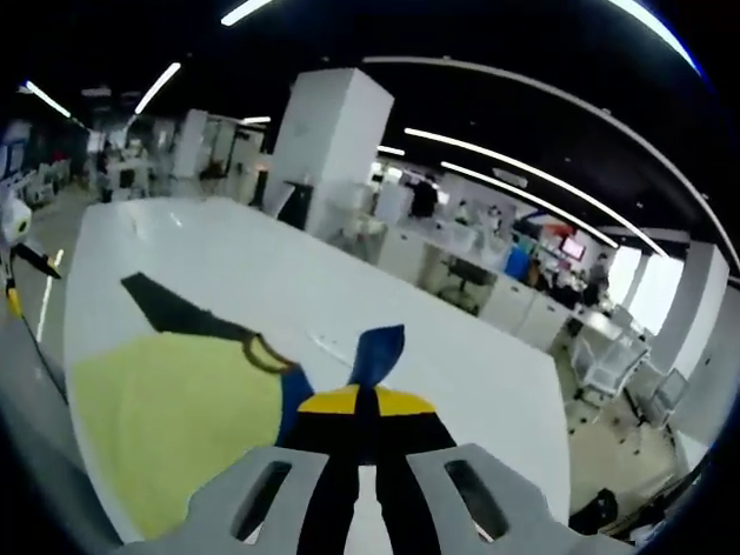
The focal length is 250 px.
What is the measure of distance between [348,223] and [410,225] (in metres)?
0.940

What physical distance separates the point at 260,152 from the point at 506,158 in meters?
4.352

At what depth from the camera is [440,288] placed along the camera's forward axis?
11.053 feet

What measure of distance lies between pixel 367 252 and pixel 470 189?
4.411 m

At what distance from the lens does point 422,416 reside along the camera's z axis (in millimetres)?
83

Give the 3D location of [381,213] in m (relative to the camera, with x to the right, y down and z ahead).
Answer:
(0.123, -0.672, 2.557)

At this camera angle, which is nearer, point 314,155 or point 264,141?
point 314,155

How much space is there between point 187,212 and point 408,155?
5978mm

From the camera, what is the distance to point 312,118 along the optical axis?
261.9 cm

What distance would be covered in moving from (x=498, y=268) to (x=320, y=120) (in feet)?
8.584

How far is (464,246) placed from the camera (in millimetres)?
2229

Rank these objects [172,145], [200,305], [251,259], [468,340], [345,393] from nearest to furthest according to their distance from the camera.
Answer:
[345,393]
[200,305]
[468,340]
[251,259]
[172,145]

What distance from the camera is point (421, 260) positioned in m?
2.537

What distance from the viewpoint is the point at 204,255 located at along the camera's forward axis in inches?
29.76

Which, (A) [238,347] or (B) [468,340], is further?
(B) [468,340]

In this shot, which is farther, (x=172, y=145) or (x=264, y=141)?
(x=172, y=145)

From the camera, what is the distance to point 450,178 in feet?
19.504

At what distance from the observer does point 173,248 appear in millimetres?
721

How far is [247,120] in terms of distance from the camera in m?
4.793

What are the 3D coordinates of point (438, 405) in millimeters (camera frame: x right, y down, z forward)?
(147, 274, 472)

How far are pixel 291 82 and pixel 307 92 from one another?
2.914ft

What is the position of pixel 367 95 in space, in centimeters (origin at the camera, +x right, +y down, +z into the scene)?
(-2.5, -234.7, 260.3)

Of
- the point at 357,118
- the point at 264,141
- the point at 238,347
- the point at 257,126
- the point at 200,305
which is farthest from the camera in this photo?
the point at 257,126
